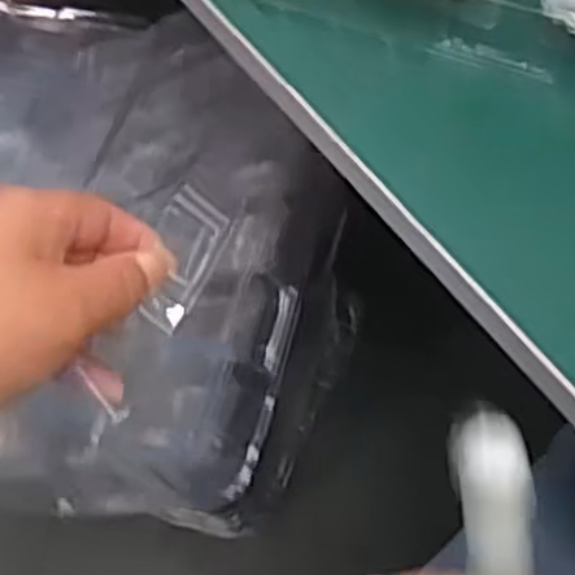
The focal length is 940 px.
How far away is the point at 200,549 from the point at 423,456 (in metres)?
0.26

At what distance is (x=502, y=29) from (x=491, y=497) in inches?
8.77

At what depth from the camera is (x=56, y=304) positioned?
33.6cm

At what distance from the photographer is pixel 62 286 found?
33.9 cm

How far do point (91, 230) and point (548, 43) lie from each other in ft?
0.65

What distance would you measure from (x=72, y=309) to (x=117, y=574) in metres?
0.66

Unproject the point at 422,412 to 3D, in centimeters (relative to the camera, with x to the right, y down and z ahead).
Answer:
(14.9, 13.6, 102.6)

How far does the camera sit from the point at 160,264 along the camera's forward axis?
1.270 ft

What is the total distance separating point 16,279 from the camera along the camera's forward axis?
33.2 cm

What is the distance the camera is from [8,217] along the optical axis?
1.118 feet

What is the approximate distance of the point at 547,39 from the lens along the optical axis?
375 mm

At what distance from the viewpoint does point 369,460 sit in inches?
39.87

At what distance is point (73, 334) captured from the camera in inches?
13.34

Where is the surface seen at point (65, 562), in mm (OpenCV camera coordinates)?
(-209, 262, 934)

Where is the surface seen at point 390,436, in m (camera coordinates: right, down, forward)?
(0.112, 0.162, 1.022)

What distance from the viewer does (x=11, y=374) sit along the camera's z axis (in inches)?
12.97

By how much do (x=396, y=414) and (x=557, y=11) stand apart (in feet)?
2.33
